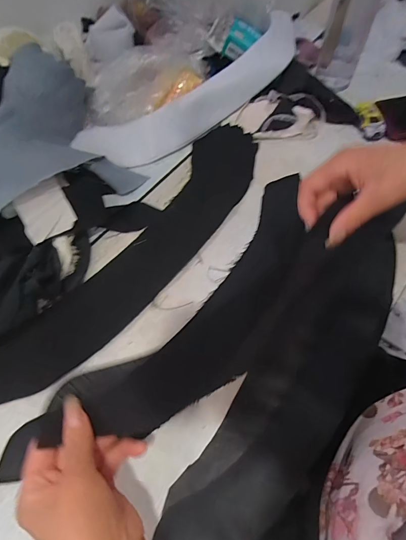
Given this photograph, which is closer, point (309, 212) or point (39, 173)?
point (309, 212)

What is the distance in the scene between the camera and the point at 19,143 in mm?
374

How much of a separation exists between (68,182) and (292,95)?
0.355 metres

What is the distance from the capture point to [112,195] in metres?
0.448

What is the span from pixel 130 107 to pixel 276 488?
1.691ft

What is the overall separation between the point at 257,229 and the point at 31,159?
286mm

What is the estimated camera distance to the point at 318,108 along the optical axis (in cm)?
48.2

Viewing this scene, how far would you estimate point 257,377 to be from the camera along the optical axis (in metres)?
0.323

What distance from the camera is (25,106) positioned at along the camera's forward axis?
1.349ft

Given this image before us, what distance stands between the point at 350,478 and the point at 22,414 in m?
0.347

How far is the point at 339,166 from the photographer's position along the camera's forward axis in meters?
0.276

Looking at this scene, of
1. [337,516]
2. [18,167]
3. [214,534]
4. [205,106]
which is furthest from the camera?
[205,106]

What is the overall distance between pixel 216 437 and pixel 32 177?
1.141ft

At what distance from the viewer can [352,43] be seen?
51.4 cm

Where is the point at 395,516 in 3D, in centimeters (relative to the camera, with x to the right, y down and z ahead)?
(15.6, 20.0, 25.0)

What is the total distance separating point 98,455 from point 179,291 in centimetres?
18.7

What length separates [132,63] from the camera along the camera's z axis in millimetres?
471

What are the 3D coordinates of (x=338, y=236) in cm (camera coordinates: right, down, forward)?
(12.1, -3.0, 28.5)

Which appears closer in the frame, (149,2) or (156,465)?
(156,465)

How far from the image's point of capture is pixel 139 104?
0.476 metres

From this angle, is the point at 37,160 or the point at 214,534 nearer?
the point at 214,534

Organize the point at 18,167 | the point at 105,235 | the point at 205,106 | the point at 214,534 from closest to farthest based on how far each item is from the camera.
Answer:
the point at 214,534 → the point at 18,167 → the point at 105,235 → the point at 205,106

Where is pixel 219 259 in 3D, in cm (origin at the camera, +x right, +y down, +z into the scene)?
(2.1, -1.3, 39.4)
